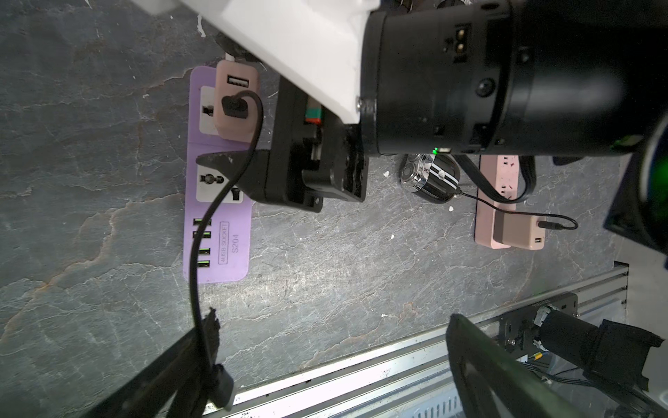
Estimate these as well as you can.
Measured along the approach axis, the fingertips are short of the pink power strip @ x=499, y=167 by 23.0 centimetres.
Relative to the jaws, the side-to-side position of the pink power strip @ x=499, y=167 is 22.1 centimetres right.
